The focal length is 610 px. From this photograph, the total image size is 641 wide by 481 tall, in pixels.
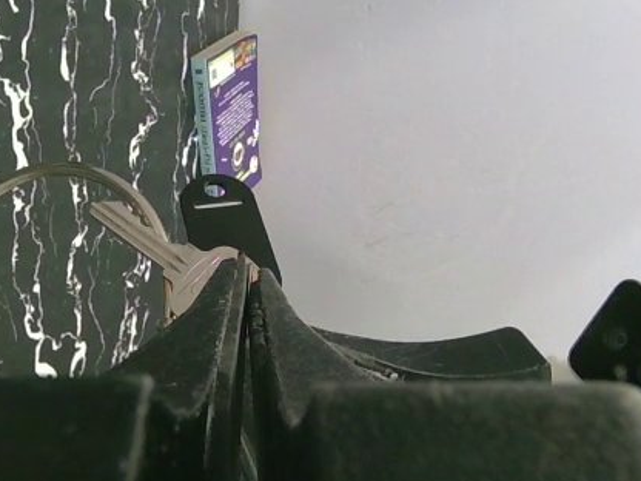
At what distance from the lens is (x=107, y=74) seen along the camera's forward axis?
476 mm

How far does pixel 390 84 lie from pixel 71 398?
74.6 centimetres

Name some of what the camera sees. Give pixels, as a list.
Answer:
- black tag (224, 216)

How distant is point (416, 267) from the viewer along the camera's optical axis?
2.636 ft

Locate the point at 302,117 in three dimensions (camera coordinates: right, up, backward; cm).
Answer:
(-2.4, 16.0, -78.3)

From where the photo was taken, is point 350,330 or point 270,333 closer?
point 270,333

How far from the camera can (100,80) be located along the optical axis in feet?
1.534

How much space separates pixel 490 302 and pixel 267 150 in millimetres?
346

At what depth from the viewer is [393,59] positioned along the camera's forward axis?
73.5 cm

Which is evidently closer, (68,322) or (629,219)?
(68,322)

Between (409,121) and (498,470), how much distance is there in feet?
2.437

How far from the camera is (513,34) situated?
27.39 inches

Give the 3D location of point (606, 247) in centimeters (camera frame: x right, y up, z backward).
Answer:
(32.9, -0.7, -73.9)

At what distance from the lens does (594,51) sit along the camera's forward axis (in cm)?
68.2

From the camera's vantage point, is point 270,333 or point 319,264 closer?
point 270,333

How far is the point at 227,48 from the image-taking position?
2.158 ft

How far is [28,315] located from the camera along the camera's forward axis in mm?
426

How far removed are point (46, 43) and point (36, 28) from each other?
15 mm
